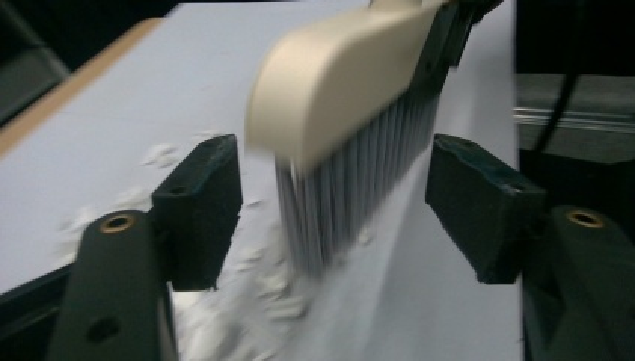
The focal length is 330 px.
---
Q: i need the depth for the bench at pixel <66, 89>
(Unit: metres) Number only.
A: 0.439
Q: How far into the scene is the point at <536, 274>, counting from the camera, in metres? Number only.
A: 0.073
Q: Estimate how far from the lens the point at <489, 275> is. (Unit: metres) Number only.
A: 0.081
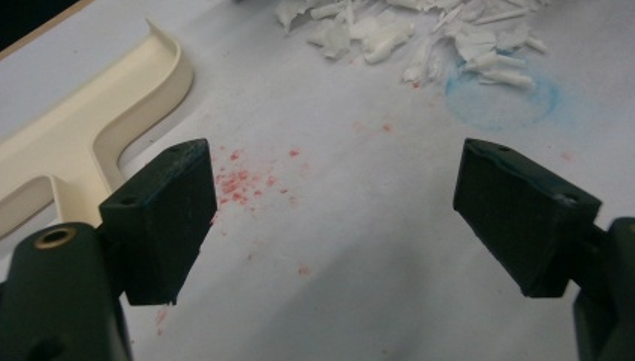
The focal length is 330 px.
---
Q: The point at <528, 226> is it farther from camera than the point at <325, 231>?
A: No.
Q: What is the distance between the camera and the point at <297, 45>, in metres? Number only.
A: 0.204
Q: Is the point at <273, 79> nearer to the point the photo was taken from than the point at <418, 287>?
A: No.
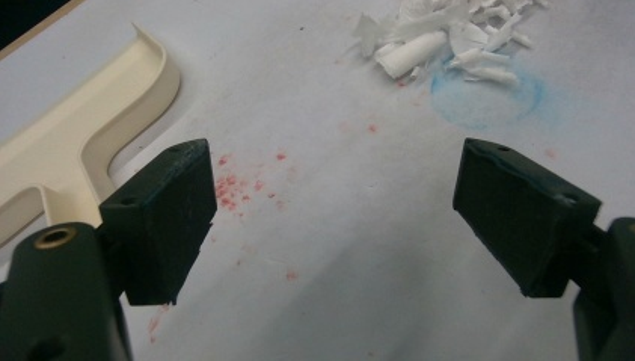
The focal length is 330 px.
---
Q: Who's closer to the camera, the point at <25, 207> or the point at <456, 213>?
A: point at <456, 213>
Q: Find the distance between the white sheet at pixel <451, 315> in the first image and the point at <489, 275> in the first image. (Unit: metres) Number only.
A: 0.113
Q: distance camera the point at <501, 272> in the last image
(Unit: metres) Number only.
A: 0.108
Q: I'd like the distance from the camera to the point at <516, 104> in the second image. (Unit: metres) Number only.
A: 0.141
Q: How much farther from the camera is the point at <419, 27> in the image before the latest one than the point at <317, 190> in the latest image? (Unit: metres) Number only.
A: 0.038
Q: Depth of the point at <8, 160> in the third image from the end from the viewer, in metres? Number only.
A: 0.339
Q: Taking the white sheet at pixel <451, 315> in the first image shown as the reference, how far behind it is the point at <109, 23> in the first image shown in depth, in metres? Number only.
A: 1.069
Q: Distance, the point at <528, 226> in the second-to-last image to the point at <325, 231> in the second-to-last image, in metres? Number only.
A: 0.075
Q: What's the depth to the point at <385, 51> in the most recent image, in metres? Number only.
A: 0.174
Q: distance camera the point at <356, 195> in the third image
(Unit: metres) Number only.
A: 0.137
